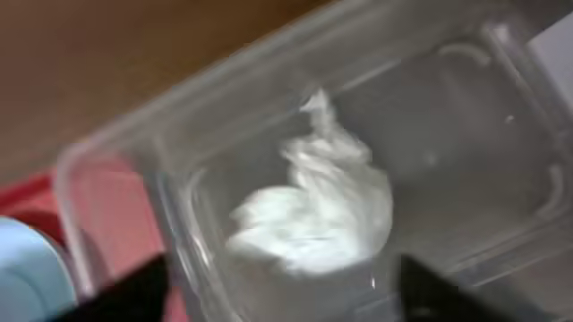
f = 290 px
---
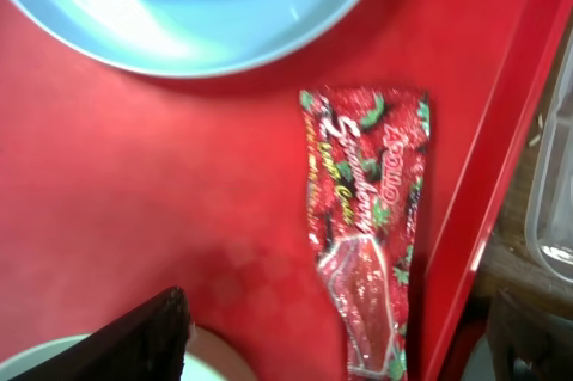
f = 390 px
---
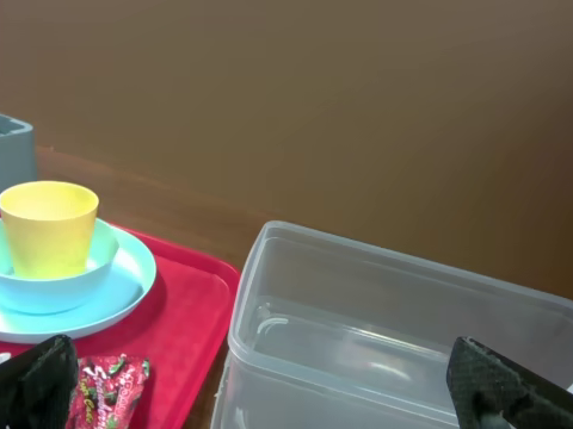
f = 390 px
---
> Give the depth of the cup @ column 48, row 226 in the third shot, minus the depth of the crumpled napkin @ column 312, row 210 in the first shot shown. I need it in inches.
3.4 inches.
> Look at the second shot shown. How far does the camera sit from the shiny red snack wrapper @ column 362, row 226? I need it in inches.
6.8 inches.
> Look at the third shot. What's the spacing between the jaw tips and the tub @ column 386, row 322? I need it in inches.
13.1 inches.
